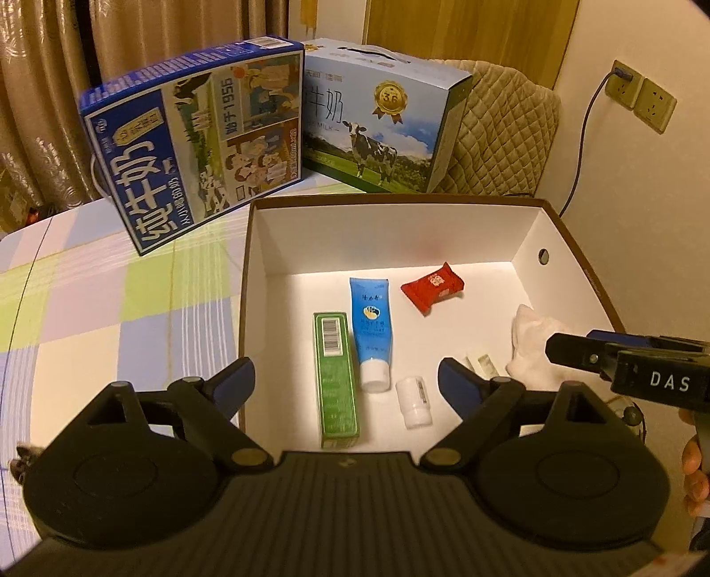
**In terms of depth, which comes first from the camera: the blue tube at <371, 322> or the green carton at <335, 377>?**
The green carton.

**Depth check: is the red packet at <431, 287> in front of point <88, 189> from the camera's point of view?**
Yes.

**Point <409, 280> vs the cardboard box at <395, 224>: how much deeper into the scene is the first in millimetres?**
~54 mm.

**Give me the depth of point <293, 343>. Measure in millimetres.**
~342 mm.

